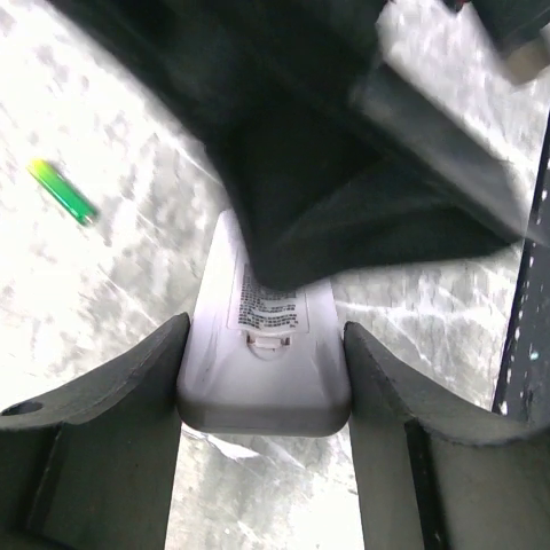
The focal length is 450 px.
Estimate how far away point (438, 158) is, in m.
0.061
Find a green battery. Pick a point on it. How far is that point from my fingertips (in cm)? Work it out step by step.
Where the fingertips would meet: pixel (271, 331), depth ≈ 14.9 cm
Green battery: pixel (42, 171), depth ≈ 22.9 cm
Ahead = object depth − fingertip depth = 22.9 − 14.9 = 8.0 cm
Right of the fingertips ≈ -12.1 cm
Down from the fingertips ≈ -7.3 cm
Total distance = √(ahead² + right² + down²) = √(8.0² + (-12.1)² + (-7.3)²) = 16.2 cm
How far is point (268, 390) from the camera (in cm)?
11.7
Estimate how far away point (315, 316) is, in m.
0.136
